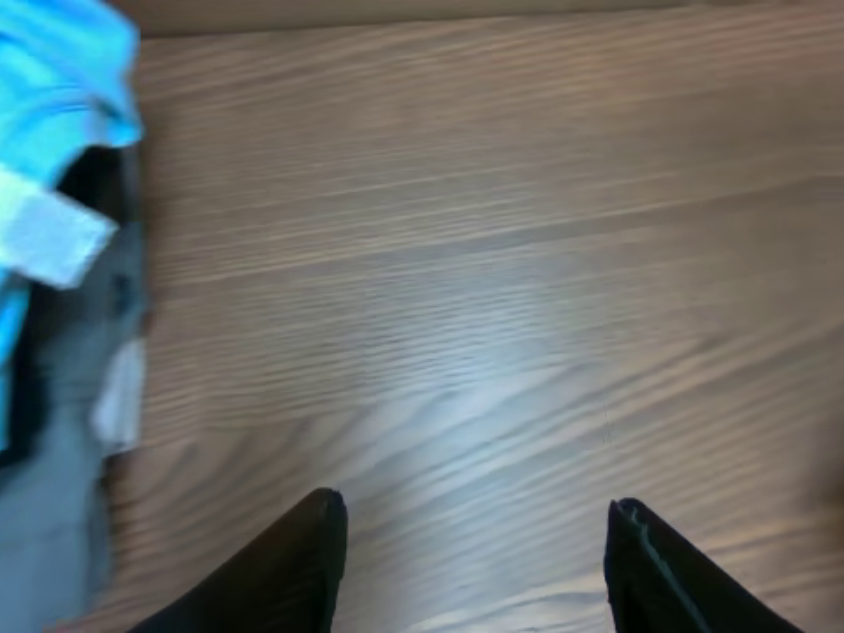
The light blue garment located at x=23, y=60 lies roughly 220 millimetres from the fingertips.
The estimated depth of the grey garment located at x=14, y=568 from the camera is 224 millimetres.
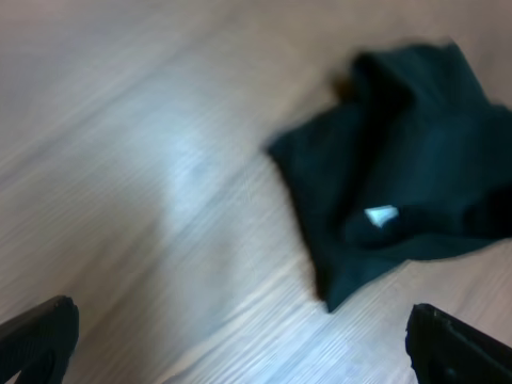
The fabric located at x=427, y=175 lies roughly 219 millimetres from the fingertips.
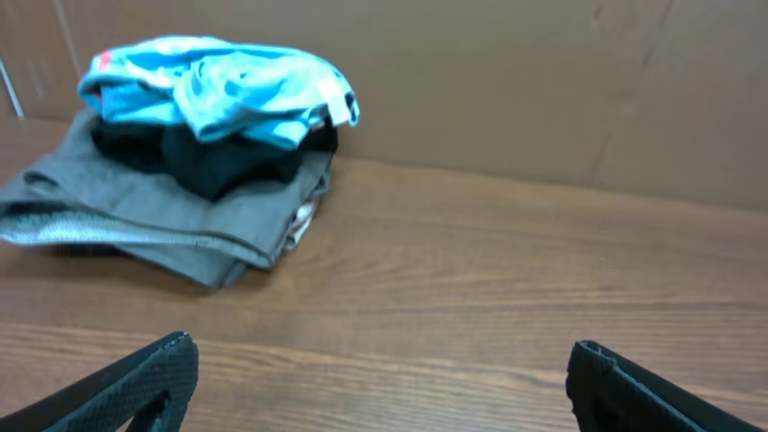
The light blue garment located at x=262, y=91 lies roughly 308 millimetres from the fingertips.
